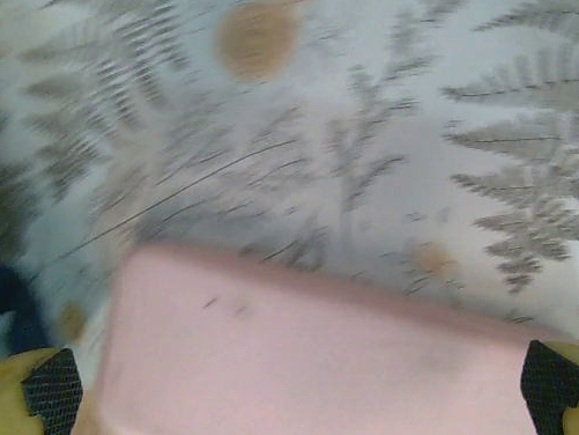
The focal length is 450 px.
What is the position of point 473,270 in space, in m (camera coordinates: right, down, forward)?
(0.077, 0.022, 0.188)

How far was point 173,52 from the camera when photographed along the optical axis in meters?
0.226

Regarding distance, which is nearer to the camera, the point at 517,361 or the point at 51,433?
the point at 51,433

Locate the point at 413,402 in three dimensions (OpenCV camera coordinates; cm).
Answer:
(4.5, 6.7, 16.7)

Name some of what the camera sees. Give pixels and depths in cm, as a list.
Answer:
- pink case [316, 358]: 17.6 cm

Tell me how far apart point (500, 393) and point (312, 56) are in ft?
0.518

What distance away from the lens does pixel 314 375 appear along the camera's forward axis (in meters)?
0.176

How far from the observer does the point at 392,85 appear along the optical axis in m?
0.196

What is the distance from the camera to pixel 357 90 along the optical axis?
20.1cm

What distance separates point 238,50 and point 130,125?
0.227 ft

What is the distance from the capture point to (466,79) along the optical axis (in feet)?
0.617

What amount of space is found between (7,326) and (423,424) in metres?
0.226

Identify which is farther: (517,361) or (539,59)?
(539,59)

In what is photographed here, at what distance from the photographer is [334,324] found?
6.88 inches

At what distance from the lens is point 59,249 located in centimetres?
24.5

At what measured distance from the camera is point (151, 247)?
20.1cm

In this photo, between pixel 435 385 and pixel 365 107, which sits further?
pixel 365 107
